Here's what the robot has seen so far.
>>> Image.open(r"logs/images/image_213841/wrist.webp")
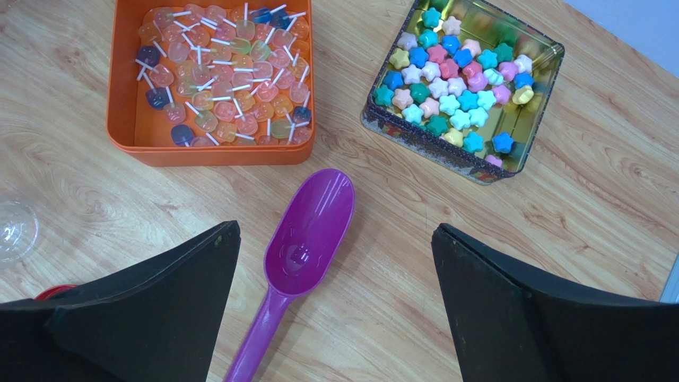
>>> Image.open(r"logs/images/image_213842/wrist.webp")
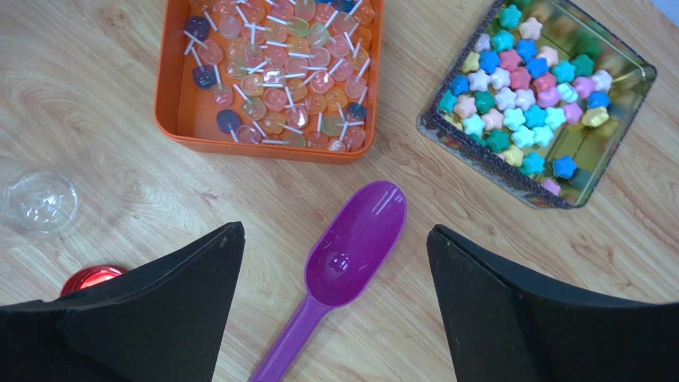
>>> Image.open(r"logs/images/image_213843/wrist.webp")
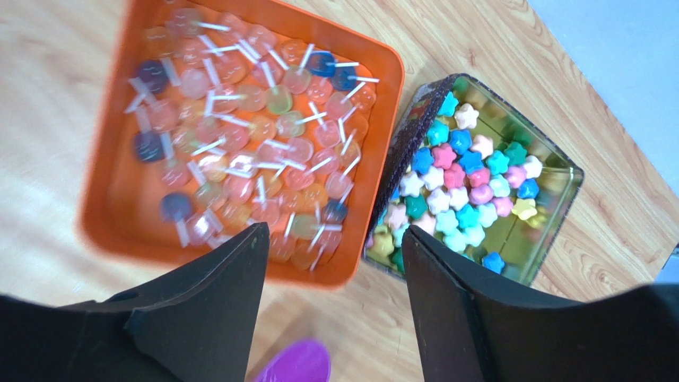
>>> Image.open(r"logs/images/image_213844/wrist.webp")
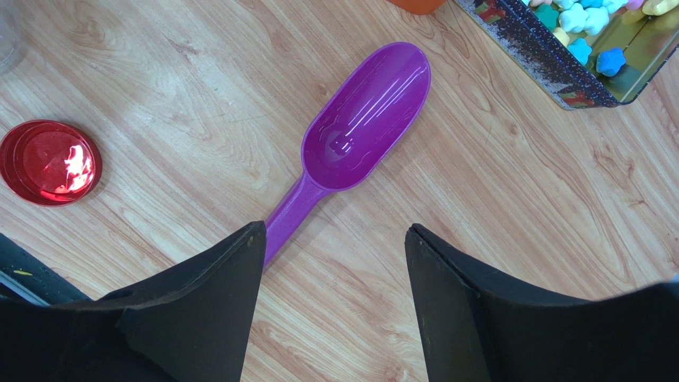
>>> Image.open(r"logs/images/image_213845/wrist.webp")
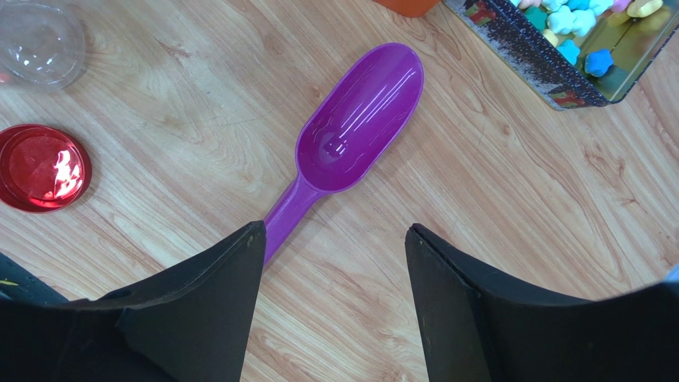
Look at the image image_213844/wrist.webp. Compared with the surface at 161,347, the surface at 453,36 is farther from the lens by 23.3 centimetres.
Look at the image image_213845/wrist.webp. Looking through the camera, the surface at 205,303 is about 8.3 centimetres away.
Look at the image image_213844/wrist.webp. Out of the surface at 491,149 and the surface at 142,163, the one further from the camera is the surface at 491,149.
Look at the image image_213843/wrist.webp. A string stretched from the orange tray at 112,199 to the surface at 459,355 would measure 25.7 centimetres.
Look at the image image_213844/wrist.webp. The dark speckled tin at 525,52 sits 28.6 centimetres from the camera.
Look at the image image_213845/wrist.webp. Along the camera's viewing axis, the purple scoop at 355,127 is 26.5 centimetres out.
